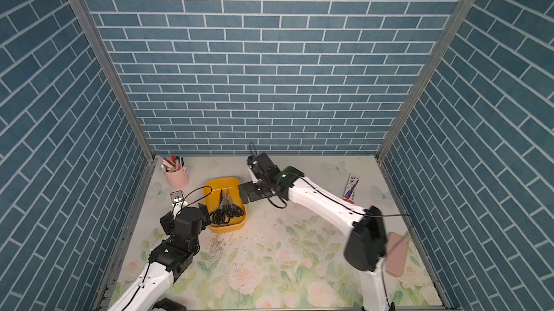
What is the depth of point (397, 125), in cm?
110.9
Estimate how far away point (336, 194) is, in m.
1.08
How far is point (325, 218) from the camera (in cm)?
57.5
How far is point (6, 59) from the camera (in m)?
0.54
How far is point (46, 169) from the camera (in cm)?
64.7
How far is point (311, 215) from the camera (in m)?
1.01
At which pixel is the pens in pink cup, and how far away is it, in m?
(172, 163), 1.062 m
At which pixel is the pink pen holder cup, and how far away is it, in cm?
(179, 179), 107.1 cm
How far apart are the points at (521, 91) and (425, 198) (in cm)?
45.8
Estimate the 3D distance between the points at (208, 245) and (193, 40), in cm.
74.9
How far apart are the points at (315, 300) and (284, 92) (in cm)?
79.2
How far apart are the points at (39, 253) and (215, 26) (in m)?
0.84
